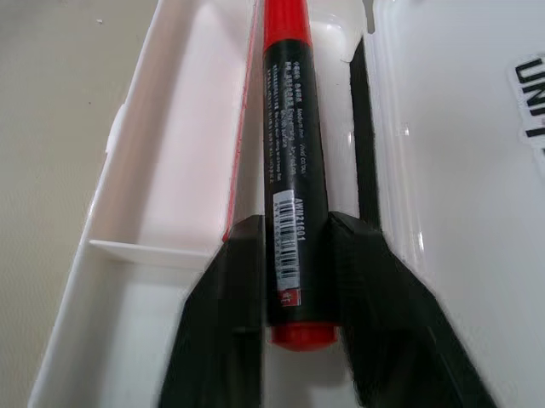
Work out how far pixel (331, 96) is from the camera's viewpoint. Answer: about 15 cm
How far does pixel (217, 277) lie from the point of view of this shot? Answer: about 7 cm
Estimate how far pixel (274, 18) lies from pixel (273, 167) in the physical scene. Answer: about 6 cm
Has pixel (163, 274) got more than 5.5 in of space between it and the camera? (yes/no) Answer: no
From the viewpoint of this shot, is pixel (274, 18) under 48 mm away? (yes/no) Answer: no
